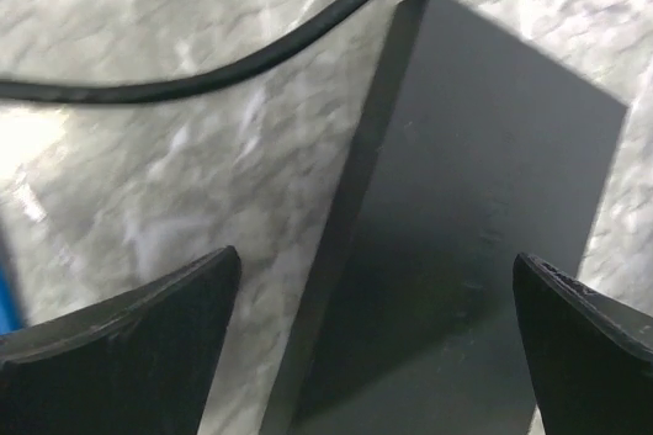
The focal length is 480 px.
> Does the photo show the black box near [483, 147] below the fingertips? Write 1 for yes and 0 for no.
0
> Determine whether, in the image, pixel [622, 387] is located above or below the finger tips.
below
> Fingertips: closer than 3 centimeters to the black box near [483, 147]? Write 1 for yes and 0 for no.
0
